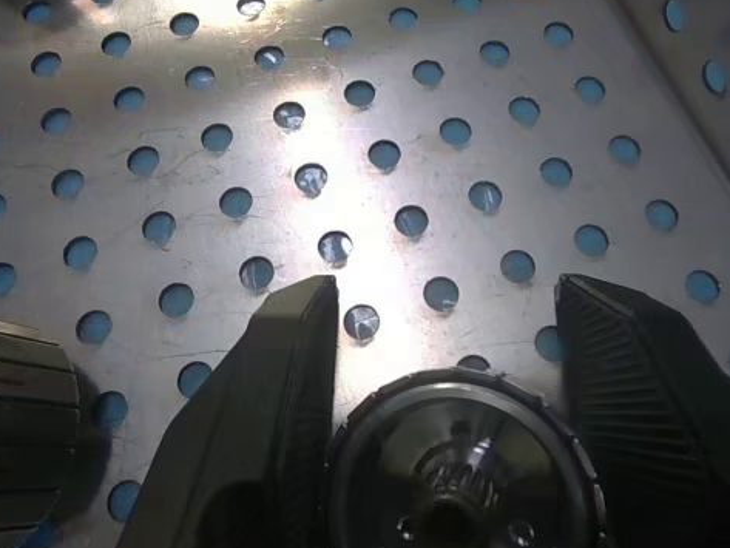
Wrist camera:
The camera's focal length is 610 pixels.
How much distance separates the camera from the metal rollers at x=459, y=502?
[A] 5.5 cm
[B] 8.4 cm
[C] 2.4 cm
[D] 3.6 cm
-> [B]
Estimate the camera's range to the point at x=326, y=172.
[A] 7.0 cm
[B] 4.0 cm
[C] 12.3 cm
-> [C]
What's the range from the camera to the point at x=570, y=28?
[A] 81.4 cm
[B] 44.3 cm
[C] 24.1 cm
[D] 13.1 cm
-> [D]
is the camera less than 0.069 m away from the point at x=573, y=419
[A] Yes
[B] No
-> [B]
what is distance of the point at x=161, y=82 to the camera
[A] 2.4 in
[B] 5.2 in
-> [B]
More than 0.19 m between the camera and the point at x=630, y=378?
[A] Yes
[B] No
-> [B]
